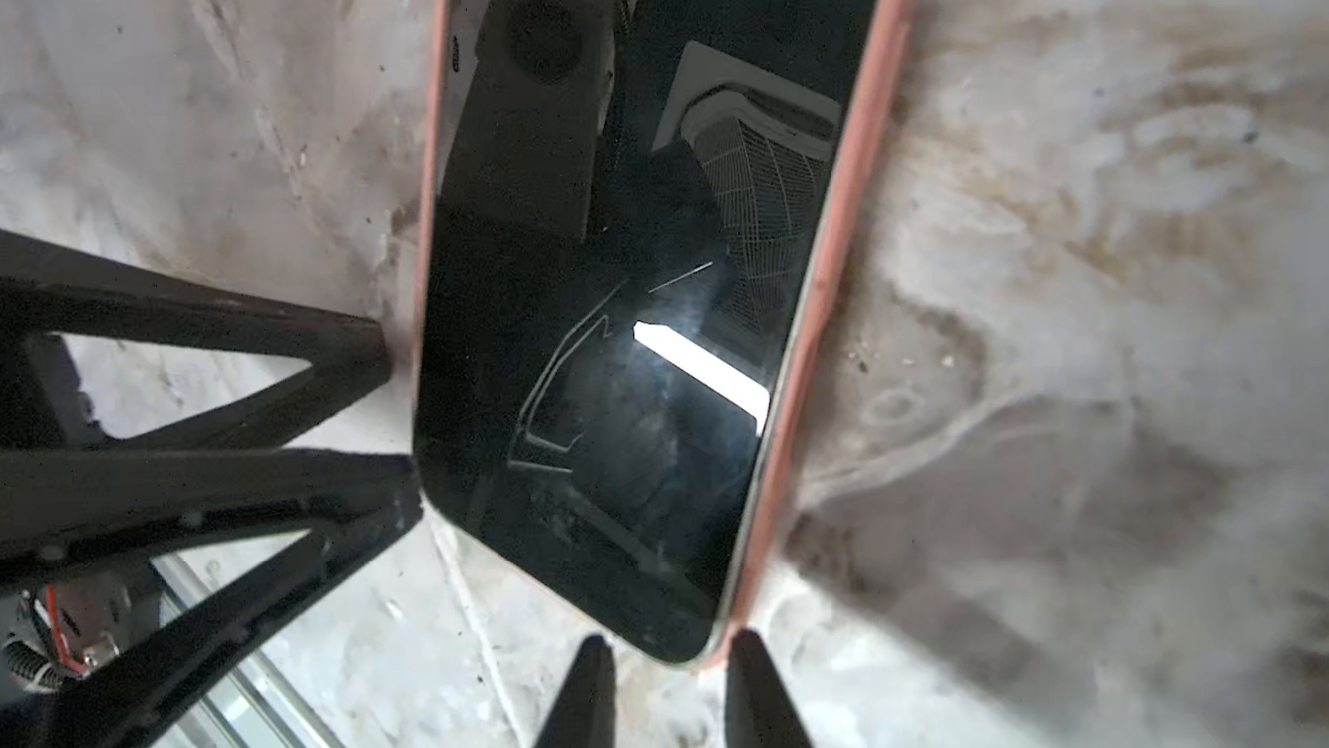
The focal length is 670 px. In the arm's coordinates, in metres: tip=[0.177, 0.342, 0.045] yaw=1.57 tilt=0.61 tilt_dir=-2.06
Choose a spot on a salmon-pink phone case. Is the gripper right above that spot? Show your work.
Salmon-pink phone case: pixel (880, 85)
Spot straight below the gripper: (714, 607)
Offset right in the image ~ 0.022 m
Offset up in the image ~ 0.074 m
Image right, in the arm's axes = (cos(yaw), sin(yaw)) = (cos(1.57), sin(1.57)) = (0.001, 1.000)
Image up, in the arm's axes = (-sin(yaw), cos(yaw)) = (-1.000, 0.001)
Move = offset right * image right + offset up * image up = 0.022 * (0.001, 1.000) + 0.074 * (-1.000, 0.001) = (-0.074, 0.022) m
New position = tip + move = (0.177, 0.342) + (-0.074, 0.022) = (0.103, 0.364) m
Distance to move = sqrt((-0.074)**2 + 0.022**2) = 0.077 m
Lined up (within 0.02 m)? 0.077 >= 0.02, so no
